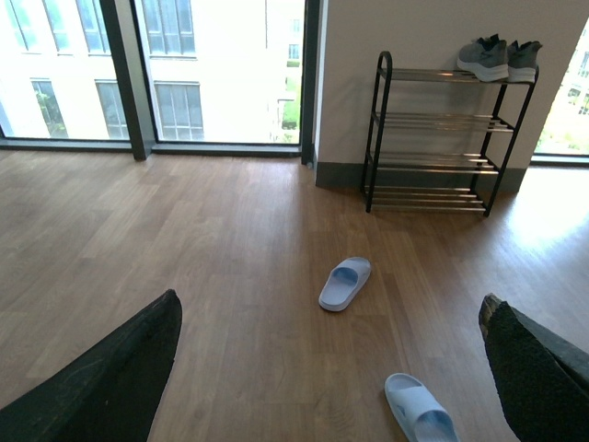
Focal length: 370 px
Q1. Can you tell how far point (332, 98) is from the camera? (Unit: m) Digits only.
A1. 1.33

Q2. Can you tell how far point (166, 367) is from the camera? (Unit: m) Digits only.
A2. 0.09

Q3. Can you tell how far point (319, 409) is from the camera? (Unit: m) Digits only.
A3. 0.69

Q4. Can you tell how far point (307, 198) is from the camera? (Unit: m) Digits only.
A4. 1.40

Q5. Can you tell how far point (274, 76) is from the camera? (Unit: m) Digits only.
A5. 1.87

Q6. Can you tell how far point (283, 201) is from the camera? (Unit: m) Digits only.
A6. 1.38

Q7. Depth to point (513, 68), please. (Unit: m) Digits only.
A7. 1.14

